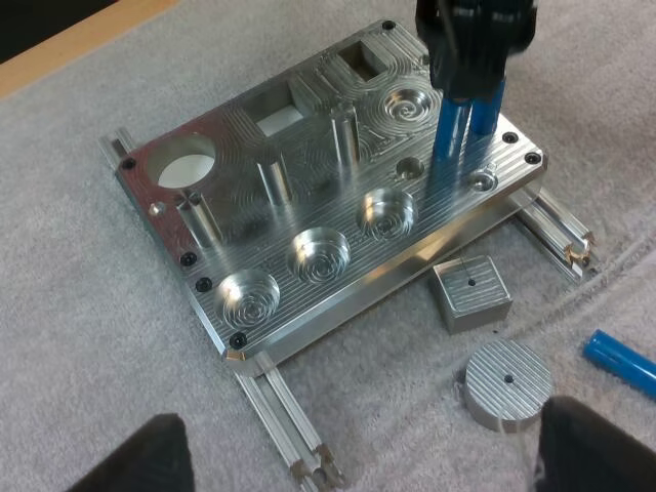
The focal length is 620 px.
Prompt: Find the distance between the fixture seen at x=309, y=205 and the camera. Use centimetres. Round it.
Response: 41 centimetres

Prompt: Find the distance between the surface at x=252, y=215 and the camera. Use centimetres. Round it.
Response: 41 centimetres

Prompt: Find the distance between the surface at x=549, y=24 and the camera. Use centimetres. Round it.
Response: 55 centimetres

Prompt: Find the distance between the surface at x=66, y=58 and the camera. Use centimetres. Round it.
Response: 59 centimetres

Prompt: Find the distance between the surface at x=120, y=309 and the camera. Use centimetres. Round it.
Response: 45 centimetres

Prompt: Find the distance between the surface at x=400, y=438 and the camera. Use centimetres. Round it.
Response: 39 centimetres

